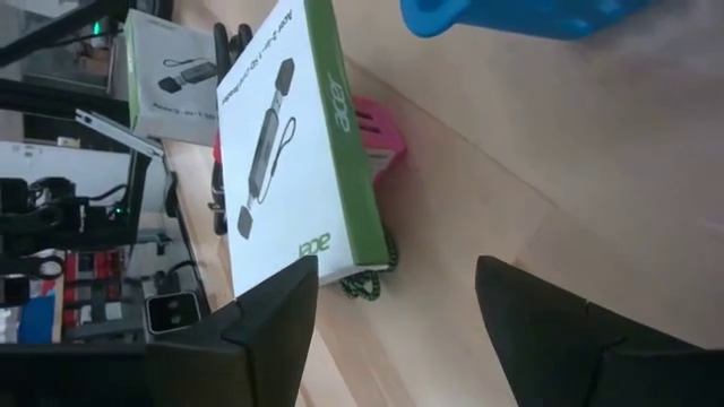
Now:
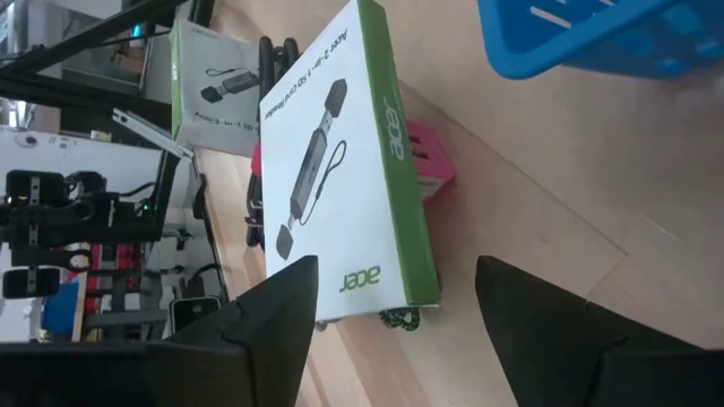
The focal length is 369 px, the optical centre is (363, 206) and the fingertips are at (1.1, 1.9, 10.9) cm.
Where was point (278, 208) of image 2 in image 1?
[238, 190]
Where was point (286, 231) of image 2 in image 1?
[246, 211]
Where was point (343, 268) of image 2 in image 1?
[297, 239]
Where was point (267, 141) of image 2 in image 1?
[225, 127]
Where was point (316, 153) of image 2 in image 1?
[269, 131]
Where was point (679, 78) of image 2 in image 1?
[591, 38]
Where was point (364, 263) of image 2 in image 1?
[316, 232]
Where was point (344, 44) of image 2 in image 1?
[290, 24]
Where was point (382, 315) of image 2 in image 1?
[343, 287]
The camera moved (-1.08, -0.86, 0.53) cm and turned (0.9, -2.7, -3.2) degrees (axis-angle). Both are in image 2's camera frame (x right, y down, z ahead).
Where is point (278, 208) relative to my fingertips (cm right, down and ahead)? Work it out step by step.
Same point in image 1: (238, 190)
Lens distortion: small
Without the rotation = (238, 190) rotated by (-0.9, 2.7, 3.2) degrees = (258, 190)
Parallax in x = 258 - 278 = -20 px
Pixels from centre = 258 - 363 = -105 px
Depth = (focal length * move right - pixels from centre * move ahead) / parallax = (369 * (-1.08) - (-105) * 0.53) / (-20) = (-398.52 - (-55.65)) / (-20) = -342.87 / (-20) = 17.1 cm
Right of the camera = (x - centre x) * depth / focal length = (278 - 363) * 17.1 / 369 = -3.9 cm
Down from the camera = (y - centre y) * depth / focal length = (208 - 206) * 17.1 / 369 = 0.1 cm
From the fingertips = (right, down, depth) - fingertips = (-3.9, 0.1, 17.1) - (1.1, 1.9, 10.9) = (-5.0, -1.8, 6.2) cm
Would the fingertips close on that exact spot? no
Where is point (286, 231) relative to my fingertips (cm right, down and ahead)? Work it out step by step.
Same point in image 1: (246, 211)
Lens distortion: small
Without the rotation = (246, 211) rotated by (-0.9, 2.7, 3.2) degrees = (265, 211)
Parallax in x = 265 - 286 = -21 px
Pixels from centre = 265 - 363 = -98 px
Depth = (focal length * move right - pixels from centre * move ahead) / parallax = (369 * (-1.08) - (-98) * 0.53) / (-21) = (-398.52 - (-51.94)) / (-21) = -346.58 / (-21) = 16.5 cm
Right of the camera = (x - centre x) * depth / focal length = (286 - 363) * 16.5 / 369 = -3.4 cm
Down from the camera = (y - centre y) * depth / focal length = (231 - 206) * 16.5 / 369 = 1.1 cm
From the fingertips = (right, down, depth) - fingertips = (-3.4, 1.1, 16.5) - (1.1, 1.9, 10.9) = (-4.5, -0.8, 5.6) cm
Would the fingertips close on that exact spot? no
